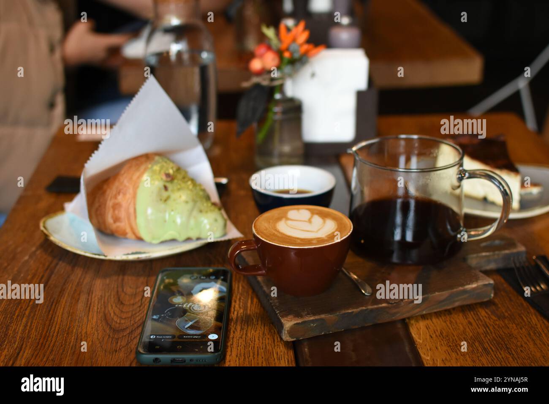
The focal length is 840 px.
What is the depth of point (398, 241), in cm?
79.8
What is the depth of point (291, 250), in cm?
73.4
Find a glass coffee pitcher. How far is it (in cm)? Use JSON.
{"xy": [413, 199], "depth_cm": 79.3}
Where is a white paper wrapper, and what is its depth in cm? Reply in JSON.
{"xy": [142, 139], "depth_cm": 88.3}
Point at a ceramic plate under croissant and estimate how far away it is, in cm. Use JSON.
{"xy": [73, 239], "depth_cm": 87.6}
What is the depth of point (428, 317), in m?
0.769
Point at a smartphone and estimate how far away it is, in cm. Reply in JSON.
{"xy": [186, 317], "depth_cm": 75.3}
